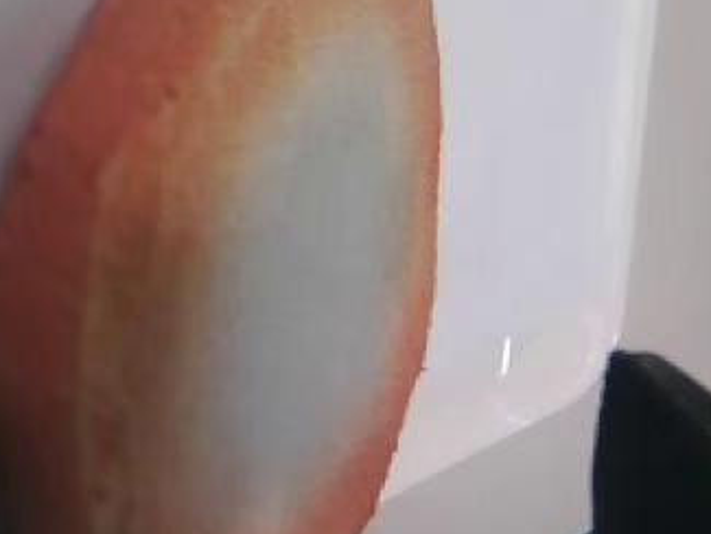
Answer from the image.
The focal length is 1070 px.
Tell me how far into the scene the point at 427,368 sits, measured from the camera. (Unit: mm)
~209 mm.
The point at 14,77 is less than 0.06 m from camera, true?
No.
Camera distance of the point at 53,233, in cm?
~10.2 cm.
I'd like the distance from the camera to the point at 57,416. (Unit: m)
~0.102 m.
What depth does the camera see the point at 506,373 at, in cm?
~22.6 cm.
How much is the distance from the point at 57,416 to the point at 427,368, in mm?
~114 mm.
